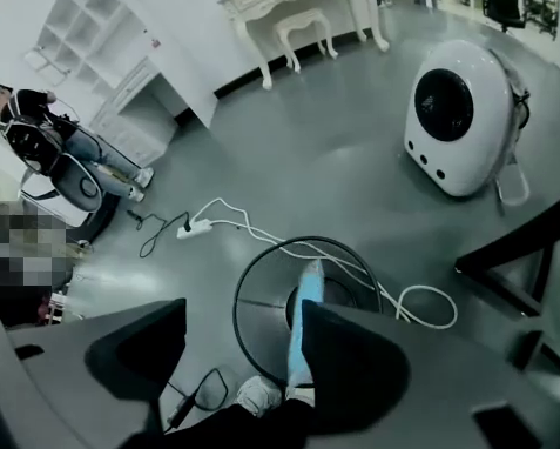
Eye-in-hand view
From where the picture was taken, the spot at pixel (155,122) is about 133.8 cm away.
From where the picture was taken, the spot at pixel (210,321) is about 56.6 cm away.
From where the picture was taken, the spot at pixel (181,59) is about 99.9 cm away.
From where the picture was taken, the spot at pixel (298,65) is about 111.4 cm away.
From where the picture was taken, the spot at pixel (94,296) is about 90.0 cm away.
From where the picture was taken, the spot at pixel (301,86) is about 104.8 cm away.
